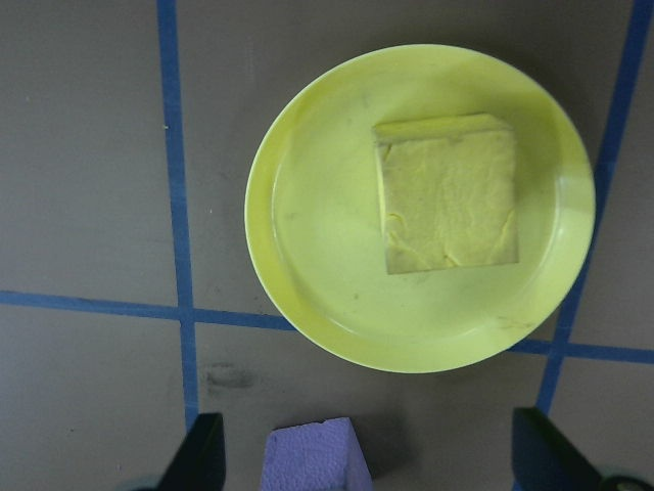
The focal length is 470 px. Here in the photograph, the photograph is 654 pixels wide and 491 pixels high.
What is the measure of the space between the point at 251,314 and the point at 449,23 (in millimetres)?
202

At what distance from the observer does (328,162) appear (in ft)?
0.858

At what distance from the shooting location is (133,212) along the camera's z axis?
0.283m

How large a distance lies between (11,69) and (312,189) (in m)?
0.178

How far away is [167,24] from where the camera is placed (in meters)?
0.244

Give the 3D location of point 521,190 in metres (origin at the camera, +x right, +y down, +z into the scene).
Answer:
(0.104, -0.030, 0.258)

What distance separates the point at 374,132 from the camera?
25.1cm

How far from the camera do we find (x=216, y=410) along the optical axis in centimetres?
33.3

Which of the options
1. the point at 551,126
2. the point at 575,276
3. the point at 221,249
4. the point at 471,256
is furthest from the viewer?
the point at 221,249

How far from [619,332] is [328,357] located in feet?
0.594

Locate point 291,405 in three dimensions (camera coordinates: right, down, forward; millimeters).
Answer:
(-27, 111, 327)

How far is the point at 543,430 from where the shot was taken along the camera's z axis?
129 mm

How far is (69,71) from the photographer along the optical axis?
0.840ft

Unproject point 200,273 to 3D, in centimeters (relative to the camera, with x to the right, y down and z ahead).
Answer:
(-8.1, 1.8, 29.5)

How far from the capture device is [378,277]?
11.17 inches

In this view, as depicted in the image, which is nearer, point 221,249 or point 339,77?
point 339,77

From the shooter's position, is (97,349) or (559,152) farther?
(97,349)

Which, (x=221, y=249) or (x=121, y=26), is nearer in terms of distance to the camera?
(x=121, y=26)

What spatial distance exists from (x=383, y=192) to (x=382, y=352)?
0.401ft

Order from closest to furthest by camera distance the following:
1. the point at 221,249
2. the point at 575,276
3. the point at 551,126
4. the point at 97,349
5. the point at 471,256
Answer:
the point at 471,256
the point at 551,126
the point at 575,276
the point at 221,249
the point at 97,349

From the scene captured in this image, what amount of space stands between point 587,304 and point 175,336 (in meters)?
0.260

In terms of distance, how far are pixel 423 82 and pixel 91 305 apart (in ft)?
0.814

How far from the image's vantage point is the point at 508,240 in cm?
20.8
